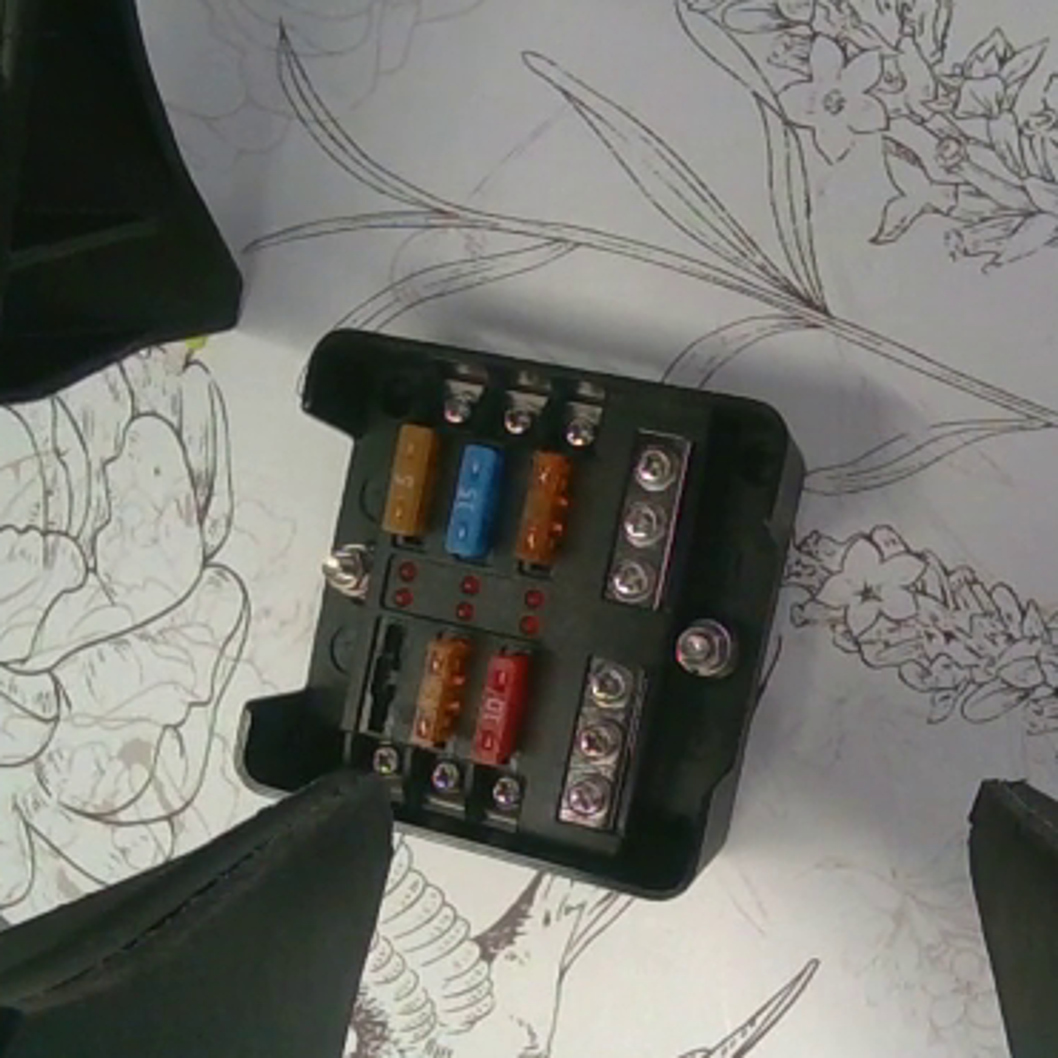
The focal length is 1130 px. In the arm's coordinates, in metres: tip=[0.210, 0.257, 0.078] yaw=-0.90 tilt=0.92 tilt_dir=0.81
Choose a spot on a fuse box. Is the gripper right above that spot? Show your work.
Fuse box: pixel (531, 608)
Where the gripper would land: (721, 775)
Offset right in the image ~ -0.033 m
Offset up in the image ~ 0.030 m
Image right, in the arm's axes = (cos(yaw), sin(yaw)) = (cos(-0.90), sin(-0.90)) = (0.622, -0.783)
Image up, in the arm's axes = (-sin(yaw), cos(yaw)) = (0.783, 0.622)
Move = offset right * image right + offset up * image up = -0.033 * (0.622, -0.783) + 0.030 * (0.783, 0.622) = (0.003, 0.044) m
Target = tip + move = (0.210, 0.257) + (0.003, 0.044) = (0.213, 0.301) m
Length of the move = sqrt(0.003**2 + 0.044**2) = 0.044 m
Lined up (within 0.02 m)? 0.044 >= 0.02, so no
